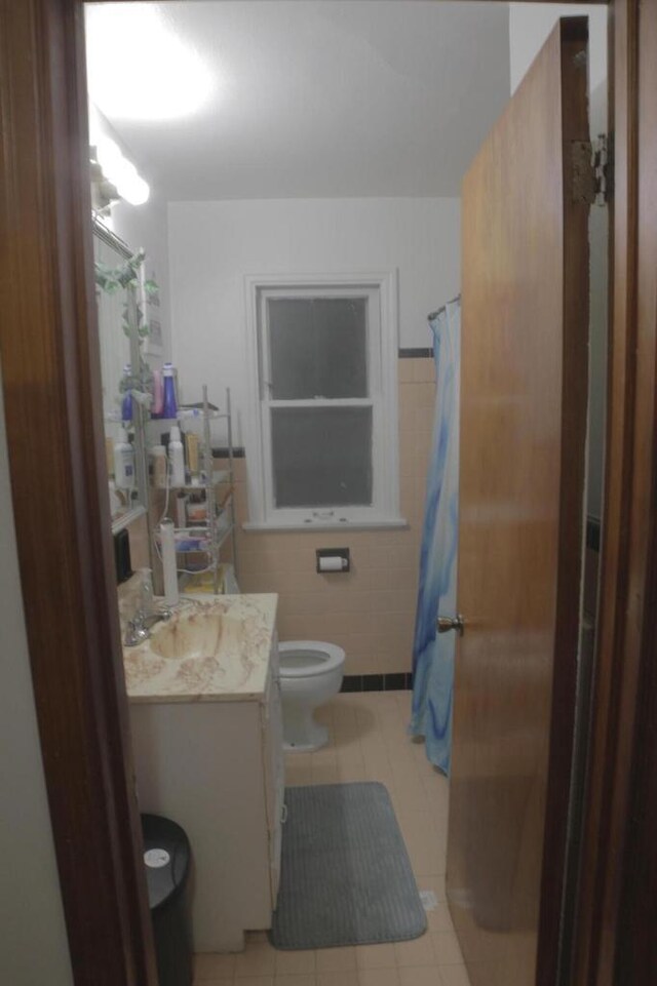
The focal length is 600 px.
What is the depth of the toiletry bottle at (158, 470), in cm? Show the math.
Opposite edges: (158, 444), (158, 489)
Actual size ~ 16.6 cm
Size in pixels = 489 - 444 = 45 px
Depth = focal length * actual size / size in pixels = 600 * 16.6 / 45 = 221.3 cm
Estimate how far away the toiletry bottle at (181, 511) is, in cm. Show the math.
Opposite edges: (180, 489), (181, 528)
Actual size ~ 15.4 cm
Size in pixels = sqrt((181 - 180)**2 + (528 - 489)**2) = 39 px
Depth = focal length * actual size / size in pixels = 600 * 15.4 / 39 = 236.9 cm
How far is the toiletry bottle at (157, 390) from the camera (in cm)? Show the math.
Opposite edges: (160, 368), (157, 417)
Actual size ~ 17.6 cm
Size in pixels = sqrt((160 - 157)**2 + (417 - 368)**2) = 49 px
Depth = focal length * actual size / size in pixels = 600 * 17.6 / 49 = 215.5 cm
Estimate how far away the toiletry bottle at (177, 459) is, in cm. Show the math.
Opposite edges: (173, 424), (179, 488)
Actual size ~ 24.1 cm
Size in pixels = sqrt((179 - 173)**2 + (488 - 424)**2) = 64 px
Depth = focal length * actual size / size in pixels = 600 * 24.1 / 64 = 225.9 cm
